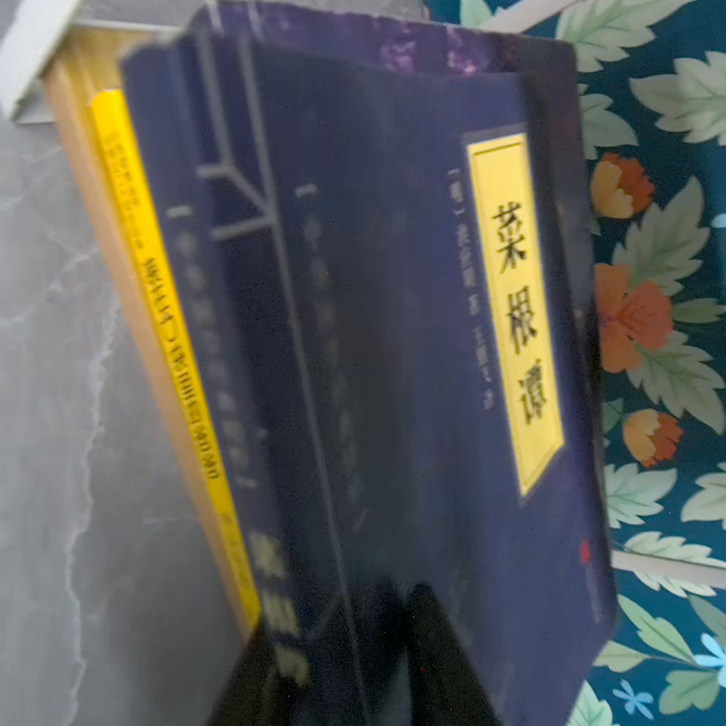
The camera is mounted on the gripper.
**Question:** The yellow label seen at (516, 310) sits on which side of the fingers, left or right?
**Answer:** Right

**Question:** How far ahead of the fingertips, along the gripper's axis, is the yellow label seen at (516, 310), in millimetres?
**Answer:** 62 mm

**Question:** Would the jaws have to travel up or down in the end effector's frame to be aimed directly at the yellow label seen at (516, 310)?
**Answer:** Up

